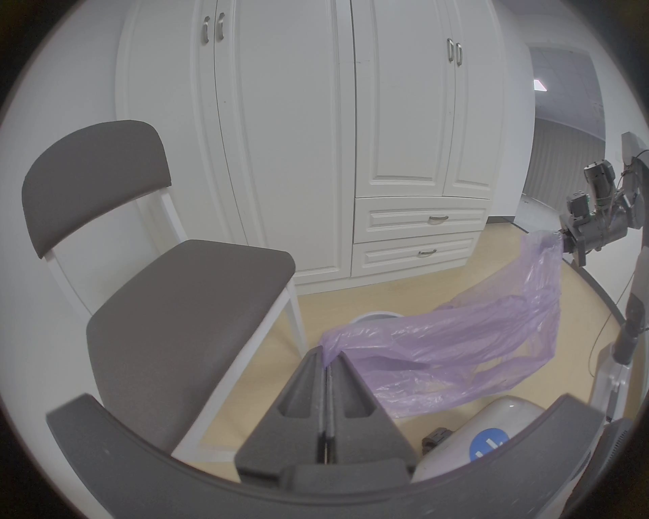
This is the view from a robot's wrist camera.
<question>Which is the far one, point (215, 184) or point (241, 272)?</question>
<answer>Point (215, 184).</answer>
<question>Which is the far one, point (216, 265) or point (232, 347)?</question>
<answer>Point (216, 265).</answer>
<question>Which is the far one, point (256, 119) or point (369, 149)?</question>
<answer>Point (369, 149).</answer>
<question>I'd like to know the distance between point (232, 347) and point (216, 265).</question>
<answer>Approximately 18.6 centimeters.</answer>
